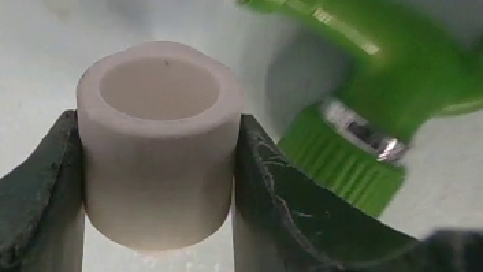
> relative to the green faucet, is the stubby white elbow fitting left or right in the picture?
left
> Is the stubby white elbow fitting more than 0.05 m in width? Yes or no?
no
